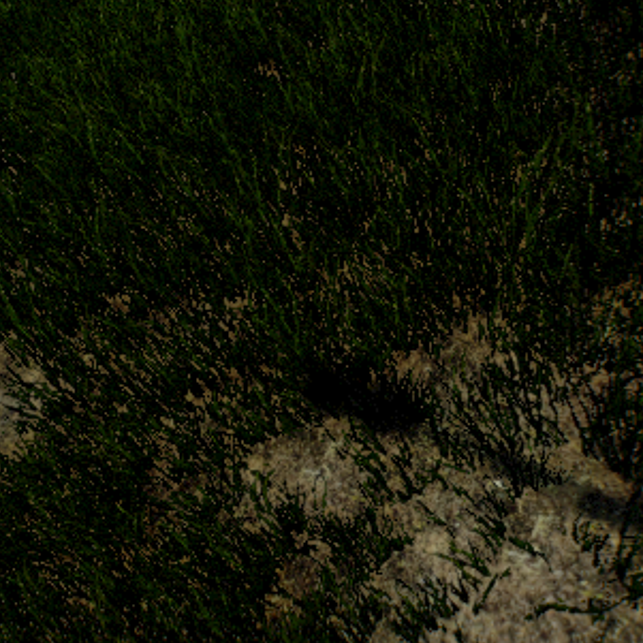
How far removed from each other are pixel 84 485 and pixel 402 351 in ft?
5.95

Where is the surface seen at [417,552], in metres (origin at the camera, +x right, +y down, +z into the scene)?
(0.38, 0.97, 3.07)

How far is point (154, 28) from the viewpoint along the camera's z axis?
6880mm

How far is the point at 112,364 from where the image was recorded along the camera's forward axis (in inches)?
174

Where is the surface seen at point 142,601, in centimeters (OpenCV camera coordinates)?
(-80, 121, 300)

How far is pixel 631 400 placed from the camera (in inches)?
121

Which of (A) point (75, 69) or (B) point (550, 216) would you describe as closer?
(B) point (550, 216)

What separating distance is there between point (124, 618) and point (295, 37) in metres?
4.83

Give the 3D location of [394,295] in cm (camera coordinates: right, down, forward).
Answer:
(34, -14, 349)

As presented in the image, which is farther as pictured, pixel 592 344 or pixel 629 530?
pixel 592 344

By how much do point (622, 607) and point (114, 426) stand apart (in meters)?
2.60

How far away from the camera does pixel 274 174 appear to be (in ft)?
15.9

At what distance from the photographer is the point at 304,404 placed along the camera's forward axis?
372 centimetres

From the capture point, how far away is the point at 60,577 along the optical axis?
338 centimetres

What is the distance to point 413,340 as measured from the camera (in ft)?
11.9

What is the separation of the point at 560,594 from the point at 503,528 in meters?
0.30

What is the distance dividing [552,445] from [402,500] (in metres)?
0.70

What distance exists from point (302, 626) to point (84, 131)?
501 centimetres

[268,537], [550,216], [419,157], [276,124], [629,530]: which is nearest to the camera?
[629,530]

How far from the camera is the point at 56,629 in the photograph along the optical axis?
3369mm

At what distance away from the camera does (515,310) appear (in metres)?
3.45

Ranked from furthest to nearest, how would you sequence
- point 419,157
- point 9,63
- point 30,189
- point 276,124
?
point 9,63 > point 30,189 > point 276,124 > point 419,157
